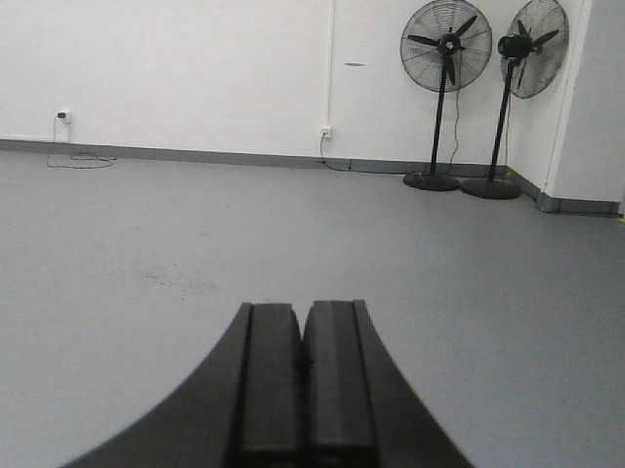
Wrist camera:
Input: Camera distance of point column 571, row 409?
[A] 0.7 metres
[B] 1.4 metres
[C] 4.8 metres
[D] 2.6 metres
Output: B
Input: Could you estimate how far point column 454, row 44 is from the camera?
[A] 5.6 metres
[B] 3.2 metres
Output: B
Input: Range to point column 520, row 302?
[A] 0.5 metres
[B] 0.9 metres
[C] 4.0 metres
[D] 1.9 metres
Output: D
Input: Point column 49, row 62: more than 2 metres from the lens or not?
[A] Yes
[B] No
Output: A
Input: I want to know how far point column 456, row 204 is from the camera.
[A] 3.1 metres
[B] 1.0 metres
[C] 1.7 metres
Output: A
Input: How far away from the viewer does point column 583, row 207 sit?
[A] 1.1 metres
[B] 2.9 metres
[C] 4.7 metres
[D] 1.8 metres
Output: B
